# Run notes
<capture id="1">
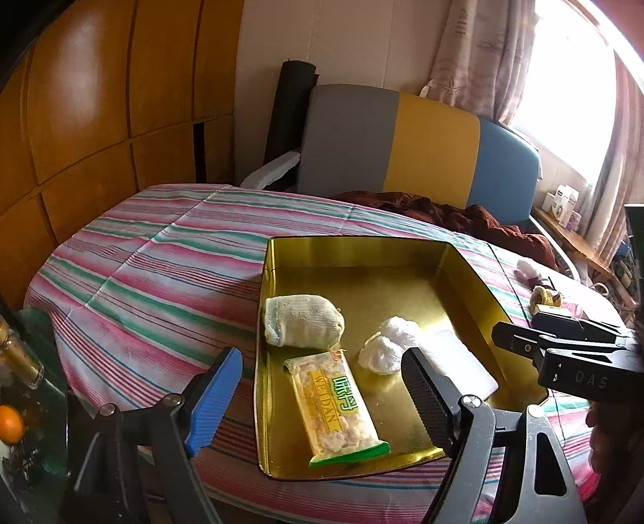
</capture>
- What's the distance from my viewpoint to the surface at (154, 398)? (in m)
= 0.18
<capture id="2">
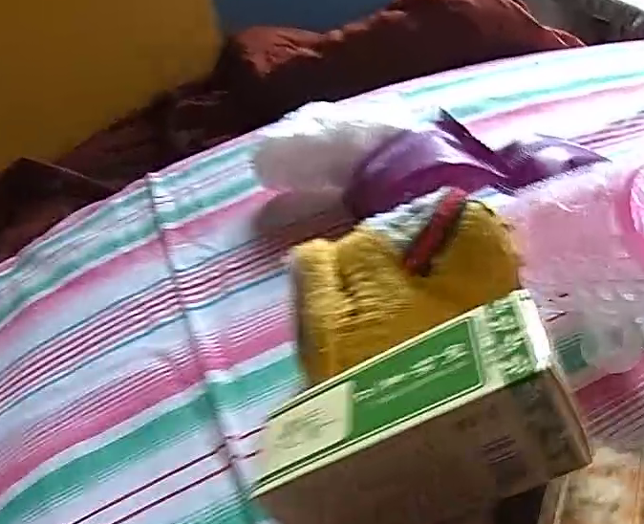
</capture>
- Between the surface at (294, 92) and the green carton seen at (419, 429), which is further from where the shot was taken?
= surface at (294, 92)
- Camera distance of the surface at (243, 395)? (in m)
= 0.19
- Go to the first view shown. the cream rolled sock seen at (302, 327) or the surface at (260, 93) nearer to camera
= cream rolled sock seen at (302, 327)
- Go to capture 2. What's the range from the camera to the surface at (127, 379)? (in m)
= 0.21
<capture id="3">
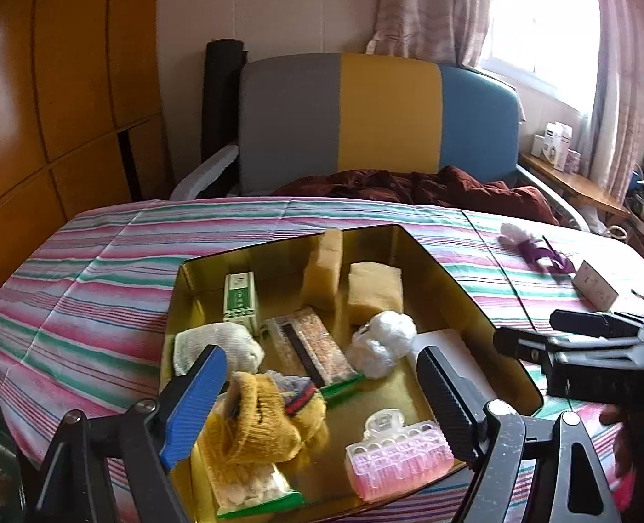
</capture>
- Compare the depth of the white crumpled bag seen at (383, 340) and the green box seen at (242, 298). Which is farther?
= green box
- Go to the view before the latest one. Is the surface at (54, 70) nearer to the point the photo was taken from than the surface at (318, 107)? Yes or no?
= No.
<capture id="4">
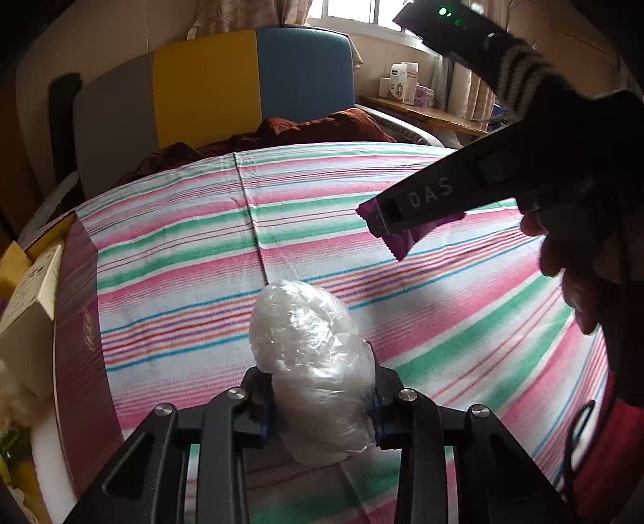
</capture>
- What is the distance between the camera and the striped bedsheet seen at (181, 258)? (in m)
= 0.17
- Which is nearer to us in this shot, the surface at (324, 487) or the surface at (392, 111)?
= surface at (324, 487)
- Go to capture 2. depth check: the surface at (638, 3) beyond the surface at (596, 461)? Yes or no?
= Yes.
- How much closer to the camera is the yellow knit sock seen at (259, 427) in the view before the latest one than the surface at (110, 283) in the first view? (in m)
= 0.14
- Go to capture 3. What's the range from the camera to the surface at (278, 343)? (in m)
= 0.25
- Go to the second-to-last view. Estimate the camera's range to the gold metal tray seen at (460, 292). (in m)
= 0.25
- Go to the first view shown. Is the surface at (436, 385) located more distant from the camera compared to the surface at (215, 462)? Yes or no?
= No.
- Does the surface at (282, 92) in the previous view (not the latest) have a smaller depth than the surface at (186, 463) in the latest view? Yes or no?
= No.
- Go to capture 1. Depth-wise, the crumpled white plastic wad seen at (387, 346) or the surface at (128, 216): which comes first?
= crumpled white plastic wad seen at (387, 346)
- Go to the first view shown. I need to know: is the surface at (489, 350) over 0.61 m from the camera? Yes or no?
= No.
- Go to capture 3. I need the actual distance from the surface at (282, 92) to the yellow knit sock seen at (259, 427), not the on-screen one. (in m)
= 1.04
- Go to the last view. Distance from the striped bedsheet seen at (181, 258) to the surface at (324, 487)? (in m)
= 0.18
